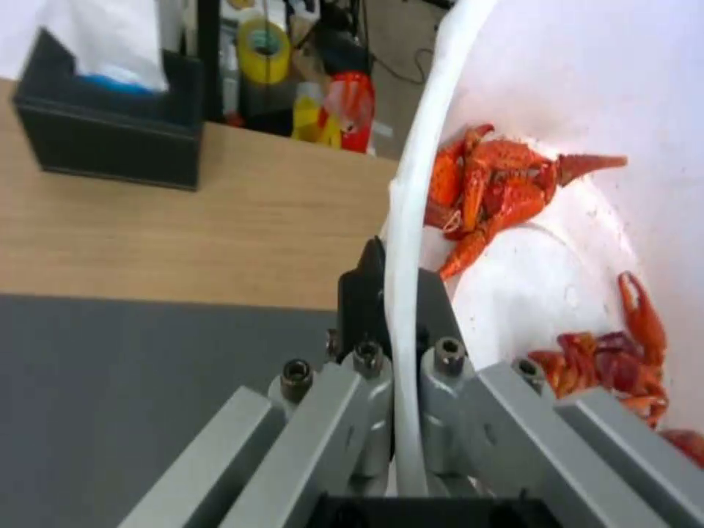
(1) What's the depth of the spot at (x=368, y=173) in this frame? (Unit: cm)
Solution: 68.3 cm, roughly.
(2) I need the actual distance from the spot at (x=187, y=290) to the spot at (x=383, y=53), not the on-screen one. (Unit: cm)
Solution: Straight line: 195.4 cm.
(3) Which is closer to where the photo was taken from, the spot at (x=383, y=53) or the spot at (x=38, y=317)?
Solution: That would be the spot at (x=38, y=317).
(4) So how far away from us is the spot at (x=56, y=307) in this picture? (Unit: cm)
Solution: Maybe 42.0 cm.
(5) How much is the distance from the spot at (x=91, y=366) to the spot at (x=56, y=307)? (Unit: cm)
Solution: Straight line: 7.3 cm.
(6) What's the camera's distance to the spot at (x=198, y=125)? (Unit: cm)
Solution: Roughly 48.6 cm.
